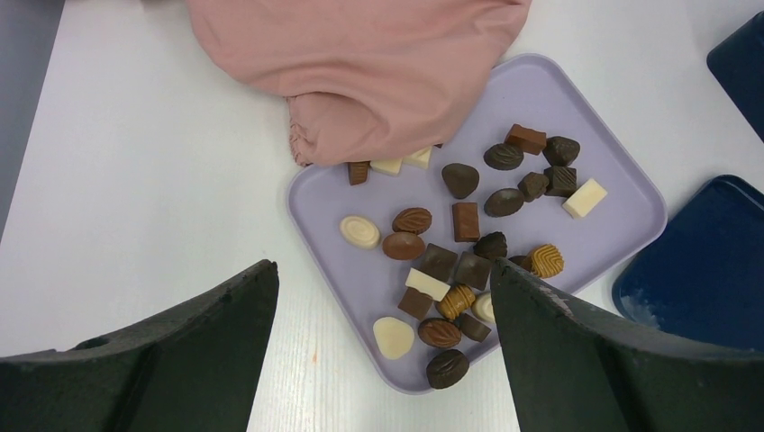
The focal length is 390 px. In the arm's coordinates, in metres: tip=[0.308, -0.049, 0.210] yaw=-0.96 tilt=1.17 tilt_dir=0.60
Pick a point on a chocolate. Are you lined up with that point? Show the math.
Chocolate: pixel (459, 175)
Spot straight below the gripper: (381, 303)
Gap right in the image ≈ 0.071 m
Gap up in the image ≈ 0.110 m
Image right, in the arm's axes = (cos(yaw), sin(yaw)) = (cos(-0.96), sin(-0.96)) = (0.574, -0.819)
Image up, in the arm's axes = (-sin(yaw), cos(yaw)) = (0.819, 0.574)
Move = gap right · image right + gap up · image up = 0.071 · (0.574, -0.819) + 0.110 · (0.819, 0.574) = (0.131, 0.005) m
New position = tip + move = (0.308, -0.049) + (0.131, 0.005) = (0.439, -0.044) m
Distance to move = √(0.131² + 0.005²) = 0.131 m
Lined up (within 0.02 m)? 0.131 ≥ 0.02, so no
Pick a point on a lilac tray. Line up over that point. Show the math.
Lilac tray: pixel (532, 98)
Spot straight below the gripper: (381, 303)
Gap right in the image ≈ 0.154 m
Gap up in the image ≈ 0.202 m
Image right, in the arm's axes = (cos(yaw), sin(yaw)) = (cos(-0.96), sin(-0.96)) = (0.574, -0.819)
Image up, in the arm's axes = (-sin(yaw), cos(yaw)) = (0.819, 0.574)
Move = gap right · image right + gap up · image up = 0.154 · (0.574, -0.819) + 0.202 · (0.819, 0.574) = (0.254, -0.010) m
New position = tip + move = (0.308, -0.049) + (0.254, -0.010) = (0.562, -0.059) m
Distance to move = √(0.254² + (-0.010)²) = 0.254 m
Lined up to begin with (within 0.02 m)? 0.254 ≥ 0.02, so no
